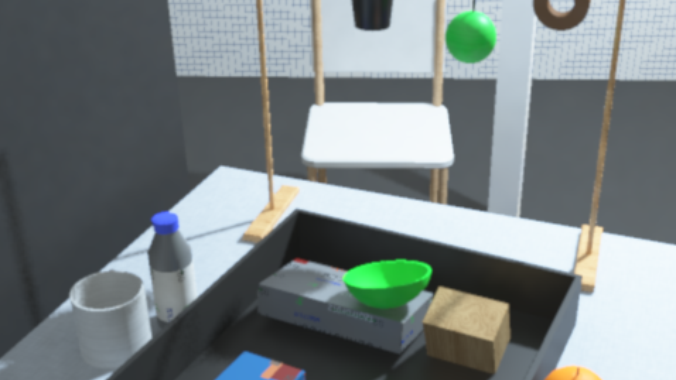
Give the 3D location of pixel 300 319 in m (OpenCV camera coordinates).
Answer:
(-0.045, 0.158, 1.126)

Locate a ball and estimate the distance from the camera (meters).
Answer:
[470, 37], 1.151 meters

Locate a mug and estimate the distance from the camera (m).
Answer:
(111, 325), 1.070 m

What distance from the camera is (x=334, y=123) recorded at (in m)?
2.88

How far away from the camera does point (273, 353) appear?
3.639 ft

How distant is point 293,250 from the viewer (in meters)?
1.28

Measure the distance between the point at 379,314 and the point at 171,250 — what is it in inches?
10.12

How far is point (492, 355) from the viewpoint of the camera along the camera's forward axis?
1.04 meters

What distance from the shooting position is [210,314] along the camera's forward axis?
3.650 ft

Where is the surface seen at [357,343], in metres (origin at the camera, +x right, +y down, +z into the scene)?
(0.023, 0.187, 1.121)

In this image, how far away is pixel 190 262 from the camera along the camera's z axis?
113.1cm

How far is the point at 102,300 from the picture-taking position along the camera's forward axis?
45.01 inches

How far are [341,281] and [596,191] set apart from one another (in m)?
0.36

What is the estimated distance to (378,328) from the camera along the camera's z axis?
1.08 meters

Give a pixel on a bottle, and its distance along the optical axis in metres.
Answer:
[170, 269], 1.114 metres
